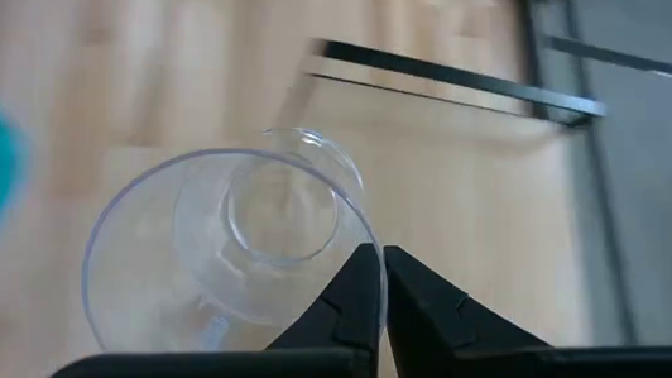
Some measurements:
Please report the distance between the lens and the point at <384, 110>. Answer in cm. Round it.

approximately 26 centimetres

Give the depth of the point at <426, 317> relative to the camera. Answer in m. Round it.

approximately 0.07 metres

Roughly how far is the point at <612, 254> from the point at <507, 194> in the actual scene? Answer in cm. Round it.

approximately 165 centimetres

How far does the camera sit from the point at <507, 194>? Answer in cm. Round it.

approximately 27 centimetres

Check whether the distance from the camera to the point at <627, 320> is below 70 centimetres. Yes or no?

no

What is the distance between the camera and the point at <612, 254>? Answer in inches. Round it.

approximately 62 inches

